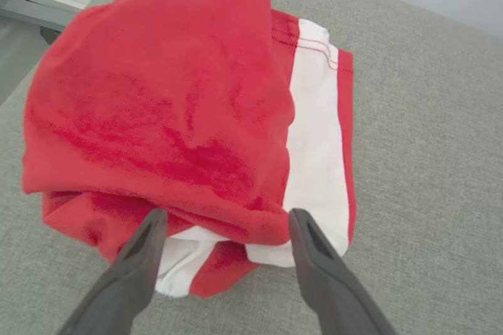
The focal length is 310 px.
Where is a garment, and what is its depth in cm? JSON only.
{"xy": [188, 111], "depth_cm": 13.2}
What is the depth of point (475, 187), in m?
0.183
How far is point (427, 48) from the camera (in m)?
0.238
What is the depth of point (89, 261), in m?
0.159
